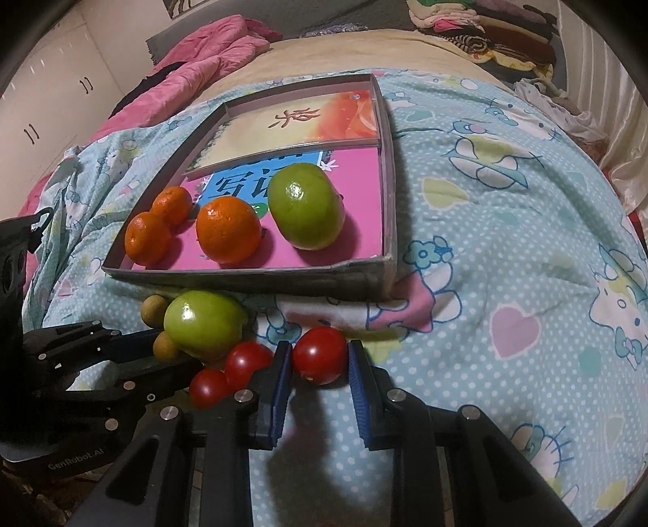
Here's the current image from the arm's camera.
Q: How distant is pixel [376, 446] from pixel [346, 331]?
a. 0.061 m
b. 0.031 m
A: a.
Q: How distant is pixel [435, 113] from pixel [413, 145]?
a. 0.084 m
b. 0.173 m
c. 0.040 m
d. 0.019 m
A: a.
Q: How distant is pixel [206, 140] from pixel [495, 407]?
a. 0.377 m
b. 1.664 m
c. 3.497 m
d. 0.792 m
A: a.
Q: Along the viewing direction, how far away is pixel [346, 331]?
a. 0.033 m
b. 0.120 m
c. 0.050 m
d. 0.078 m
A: b.
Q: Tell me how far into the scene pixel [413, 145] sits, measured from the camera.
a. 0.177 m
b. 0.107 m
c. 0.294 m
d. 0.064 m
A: a.
